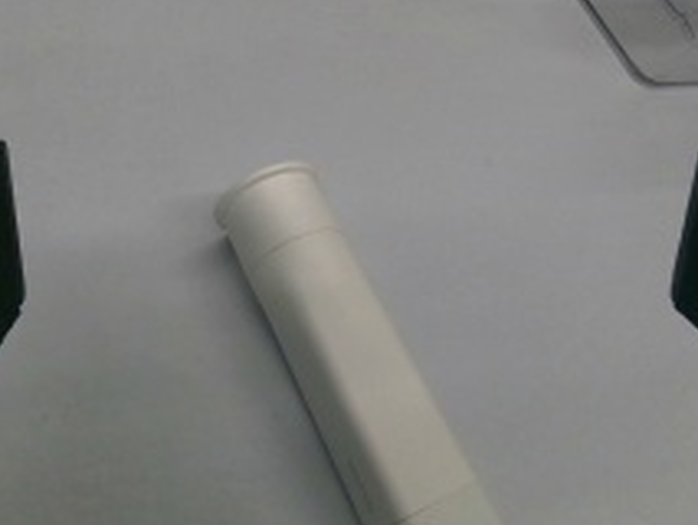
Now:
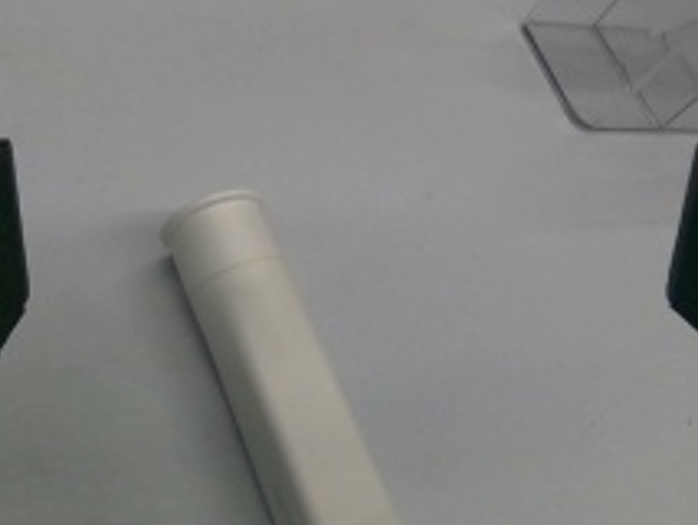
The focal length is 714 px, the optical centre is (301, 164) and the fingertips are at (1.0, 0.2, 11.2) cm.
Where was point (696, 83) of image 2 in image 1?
out of view
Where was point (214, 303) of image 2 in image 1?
[272, 279]
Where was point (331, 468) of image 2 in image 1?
[407, 440]
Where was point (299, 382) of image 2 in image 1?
[368, 354]
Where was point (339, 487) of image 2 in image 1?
[417, 460]
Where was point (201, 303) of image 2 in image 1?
[260, 281]
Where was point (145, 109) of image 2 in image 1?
[191, 94]
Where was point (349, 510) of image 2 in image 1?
[429, 483]
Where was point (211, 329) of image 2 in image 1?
[272, 307]
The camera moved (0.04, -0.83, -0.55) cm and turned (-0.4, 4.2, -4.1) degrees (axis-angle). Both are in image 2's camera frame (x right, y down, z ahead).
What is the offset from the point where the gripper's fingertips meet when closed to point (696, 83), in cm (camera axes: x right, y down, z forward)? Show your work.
Match in image 1: out of view, so can't triangulate
Estimated depth ~ 26.2 cm
Right of the camera = (x - centre x) * depth / focal length = (696 - 301) * 26.2 / 714 = 14.5 cm
Down from the camera = (y - centre y) * depth / focal length = (83 - 164) * 26.2 / 714 = -3.0 cm
Offset = (right, down, depth) - fingertips = (14.5, -3.0, 26.2) - (1.0, 0.2, 11.2) = (13.5, -3.2, 15.0) cm
Between the fingers? no
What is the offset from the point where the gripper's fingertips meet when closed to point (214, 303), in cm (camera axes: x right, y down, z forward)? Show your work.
Match in image 1: (272, 279)
Lens distortion: small
Without the rotation = (272, 279) rotated by (0.4, -4.2, 4.1) degrees = (211, 270)
Shift in y = 270 - 303 = -33 px
Pixels from centre = 270 - 164 = 106 px
Depth = (focal length * move down - pixels from centre * move ahead) / shift = (714 * (-0.83) - 106 * (-0.55)) / (-33) = (-592.62 - (-58.3)) / (-33) = -534.32 / (-33) = 16.2 cm
Right of the camera = (x - centre x) * depth / focal length = (214 - 301) * 16.2 / 714 = -2.0 cm
Down from the camera = (y - centre y) * depth / focal length = (303 - 164) * 16.2 / 714 = 3.2 cm
Offset = (right, down, depth) - fingertips = (-2.0, 3.2, 16.2) - (1.0, 0.2, 11.2) = (-3.0, 3.0, 5.0) cm
Between the fingers? no
